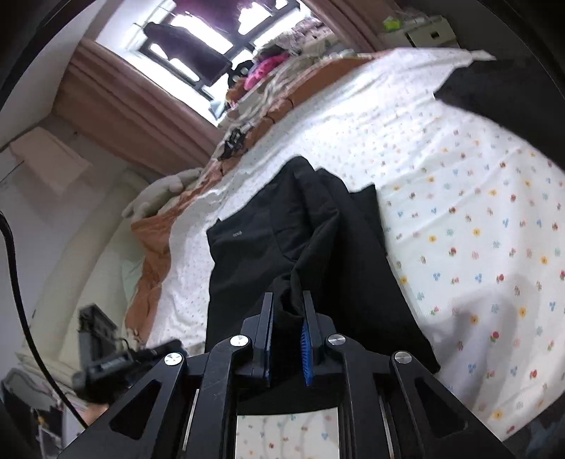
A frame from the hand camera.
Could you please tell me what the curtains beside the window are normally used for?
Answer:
They are normally used to block light and give privacy.
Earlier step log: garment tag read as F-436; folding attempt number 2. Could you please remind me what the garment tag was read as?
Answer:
It was F-436.
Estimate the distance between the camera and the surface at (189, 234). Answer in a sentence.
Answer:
The camera sees the surface at (189, 234) at a depth of 891 mm.
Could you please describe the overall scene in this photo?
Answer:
A wide-angle view shows a bed in a room with sloping walls, brown curtains and a bright window. Dark fabric lies on a pale, patterned sheet, with a black gripper reaching in from the bottom edge. More fabric and clothing is piled near the window, and another black device is visible at the lower left.
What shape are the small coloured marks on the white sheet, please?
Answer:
Small, roughly round spots
